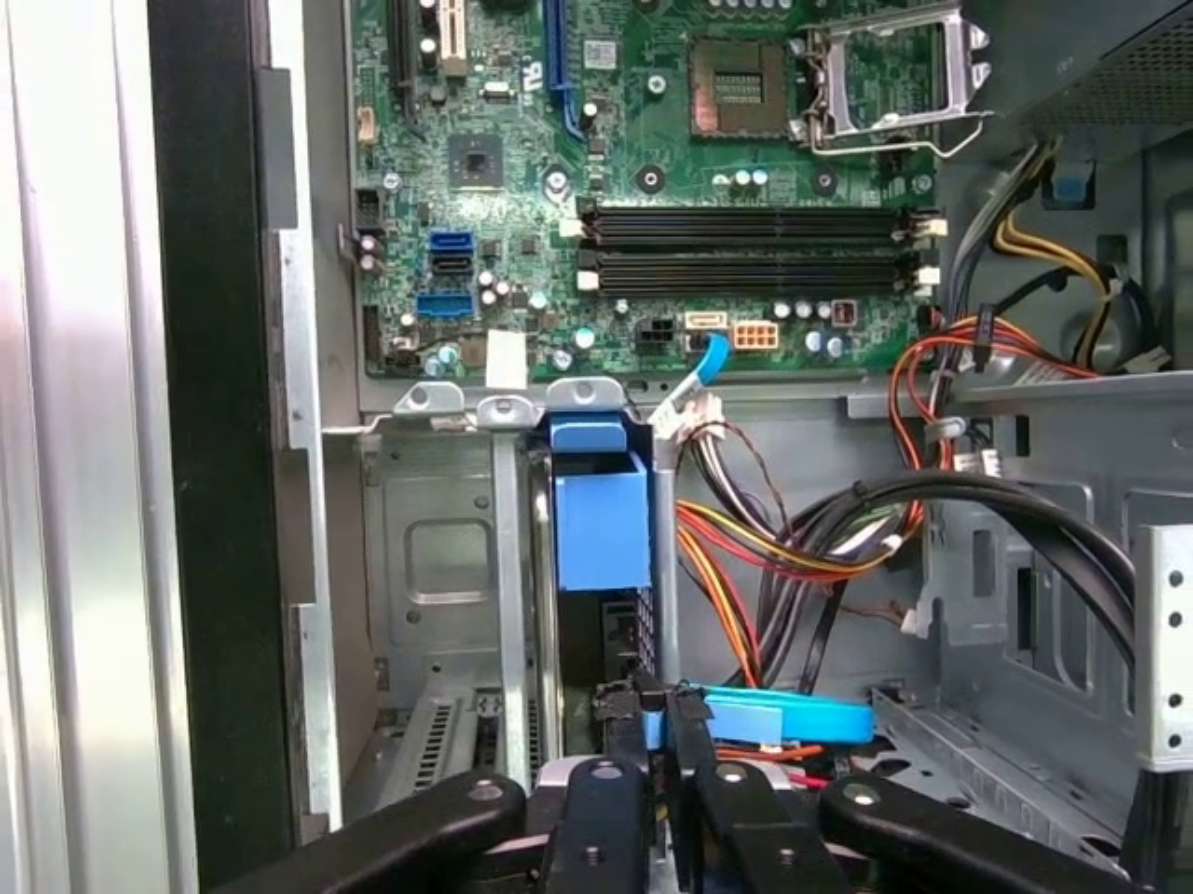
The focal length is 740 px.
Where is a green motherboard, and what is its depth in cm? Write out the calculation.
Position in the image: (545, 138)
Edges: (356, 189), (932, 189)
Apparent size = 932 - 356 = 576 px
Real size ≈ 23.9 cm
Depth = focal length * real size / apparent size = 740 * 23.9 / 576 = 30.7 cm
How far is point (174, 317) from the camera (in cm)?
14.0
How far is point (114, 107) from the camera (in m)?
0.298
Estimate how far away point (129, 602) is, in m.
0.306
